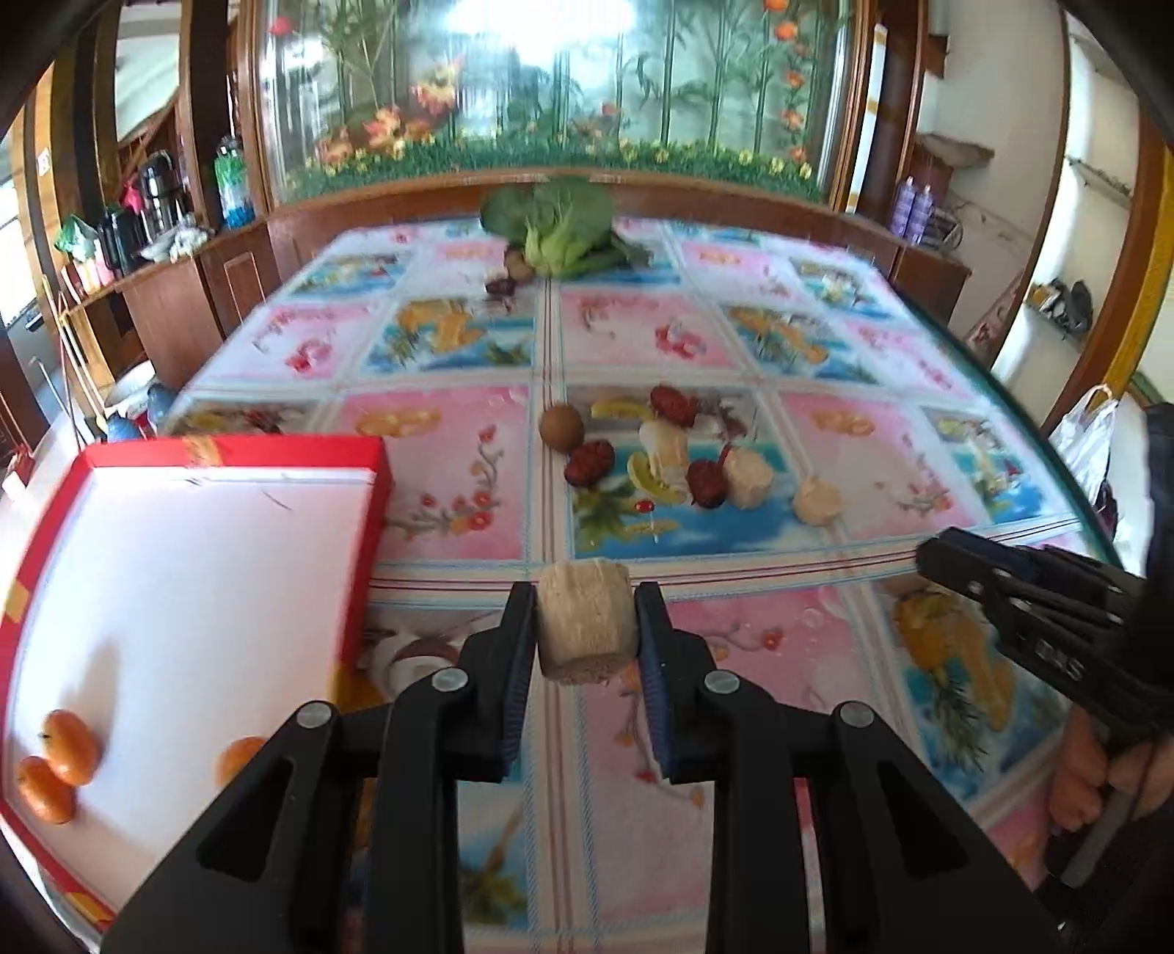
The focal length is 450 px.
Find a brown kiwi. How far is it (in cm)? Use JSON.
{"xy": [562, 428], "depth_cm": 21.5}
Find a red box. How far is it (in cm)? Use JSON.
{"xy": [221, 450], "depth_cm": 18.1}
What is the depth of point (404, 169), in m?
0.927
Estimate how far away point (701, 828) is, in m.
0.113
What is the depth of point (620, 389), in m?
0.268
